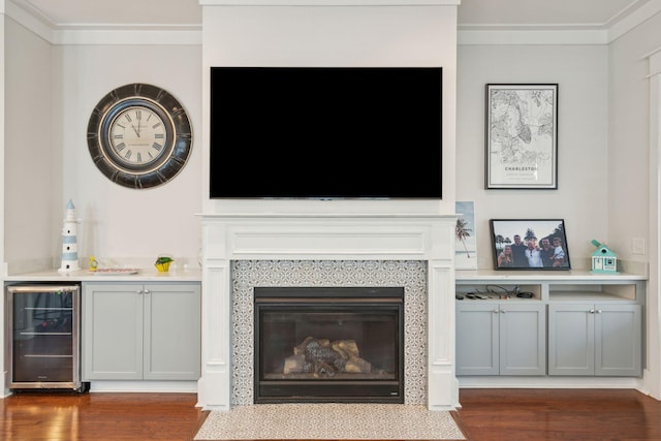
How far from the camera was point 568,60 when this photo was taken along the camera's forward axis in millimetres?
4422

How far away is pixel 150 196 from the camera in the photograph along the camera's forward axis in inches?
174

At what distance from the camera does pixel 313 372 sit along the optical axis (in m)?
3.78

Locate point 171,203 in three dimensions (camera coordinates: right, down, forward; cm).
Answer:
(-127, -13, 443)

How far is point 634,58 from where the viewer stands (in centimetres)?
406

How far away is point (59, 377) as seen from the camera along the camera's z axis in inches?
154

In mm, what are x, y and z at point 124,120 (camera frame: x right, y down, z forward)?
(-1645, -800, 4414)

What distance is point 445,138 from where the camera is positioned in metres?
3.65

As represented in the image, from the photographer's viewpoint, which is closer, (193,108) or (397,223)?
(397,223)

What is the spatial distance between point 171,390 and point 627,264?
351 cm

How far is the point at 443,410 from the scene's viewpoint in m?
3.62

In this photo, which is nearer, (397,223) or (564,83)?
(397,223)

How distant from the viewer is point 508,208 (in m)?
4.44

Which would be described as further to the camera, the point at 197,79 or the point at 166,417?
the point at 197,79

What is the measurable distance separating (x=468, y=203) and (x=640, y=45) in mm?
1659

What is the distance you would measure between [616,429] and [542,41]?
2881 millimetres

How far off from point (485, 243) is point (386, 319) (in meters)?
1.21

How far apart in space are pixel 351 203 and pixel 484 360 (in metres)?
1.55

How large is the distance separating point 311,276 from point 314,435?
1008mm

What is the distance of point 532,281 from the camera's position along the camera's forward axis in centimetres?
400

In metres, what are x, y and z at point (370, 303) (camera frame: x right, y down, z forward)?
(0.27, 0.55, 3.70)
